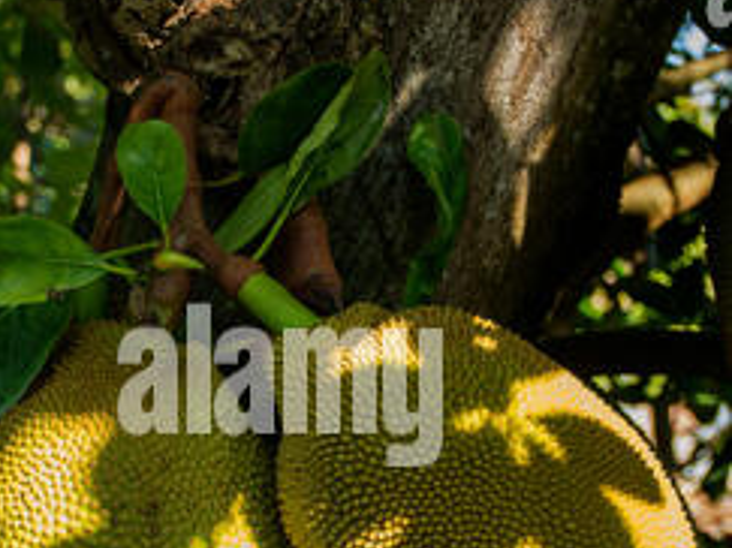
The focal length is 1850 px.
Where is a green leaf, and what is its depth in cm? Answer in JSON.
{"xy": [338, 140], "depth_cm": 128.6}
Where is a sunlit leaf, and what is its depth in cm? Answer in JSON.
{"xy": [22, 260], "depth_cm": 124.4}
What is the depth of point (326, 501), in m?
1.204
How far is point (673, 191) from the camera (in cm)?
173.5
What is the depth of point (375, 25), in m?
1.365
